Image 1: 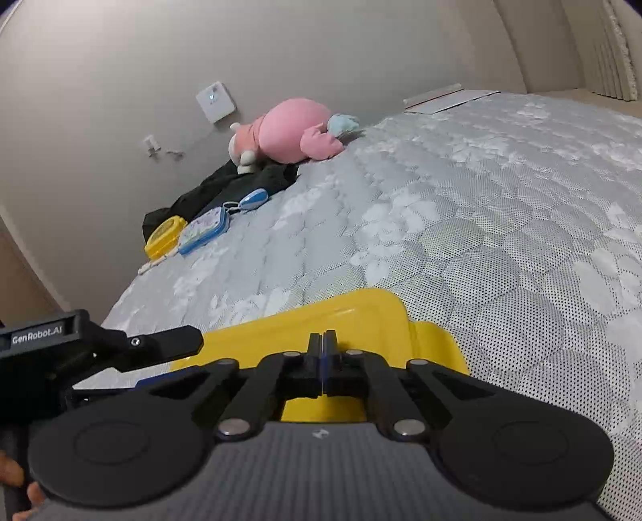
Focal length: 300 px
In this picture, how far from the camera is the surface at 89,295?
164.9 cm
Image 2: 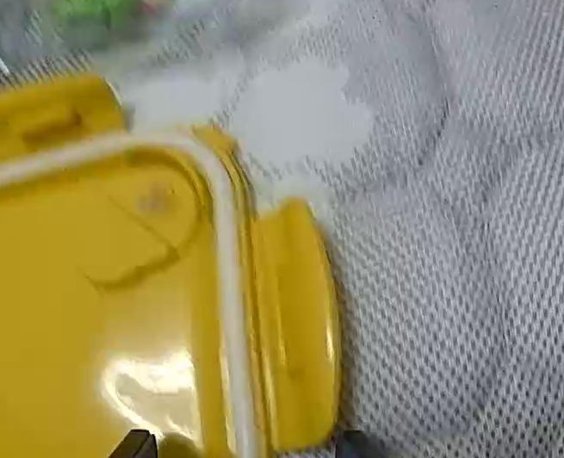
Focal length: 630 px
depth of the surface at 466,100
19.4 cm
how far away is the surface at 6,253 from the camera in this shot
20.6 cm
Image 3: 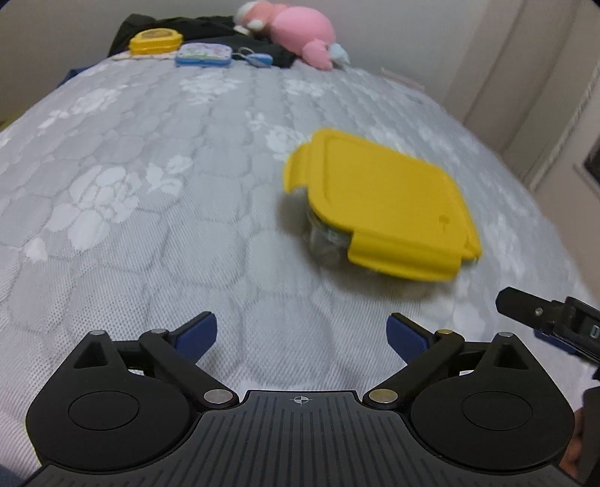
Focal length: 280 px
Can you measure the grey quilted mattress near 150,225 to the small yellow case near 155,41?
71.6 cm
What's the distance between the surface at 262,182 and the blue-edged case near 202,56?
53.0 cm
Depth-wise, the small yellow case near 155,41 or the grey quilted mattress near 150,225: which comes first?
the grey quilted mattress
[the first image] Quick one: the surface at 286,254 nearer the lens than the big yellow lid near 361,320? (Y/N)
N
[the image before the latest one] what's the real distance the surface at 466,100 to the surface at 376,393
9.4 cm
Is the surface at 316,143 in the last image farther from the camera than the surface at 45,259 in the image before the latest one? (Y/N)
Y
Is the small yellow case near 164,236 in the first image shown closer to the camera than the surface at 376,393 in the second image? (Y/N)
N
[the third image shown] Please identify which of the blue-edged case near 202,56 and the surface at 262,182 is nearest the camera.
the surface at 262,182
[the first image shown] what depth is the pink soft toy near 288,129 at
87.7 cm
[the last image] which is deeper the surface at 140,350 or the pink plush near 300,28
the pink plush near 300,28
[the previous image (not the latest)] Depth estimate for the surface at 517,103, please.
19.0 cm
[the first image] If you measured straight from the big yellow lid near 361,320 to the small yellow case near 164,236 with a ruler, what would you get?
81.9 cm
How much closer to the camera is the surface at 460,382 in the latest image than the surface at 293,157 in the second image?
13.8 cm
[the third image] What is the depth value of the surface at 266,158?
36.2 cm
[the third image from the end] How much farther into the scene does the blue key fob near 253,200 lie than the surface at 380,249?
38.7 cm
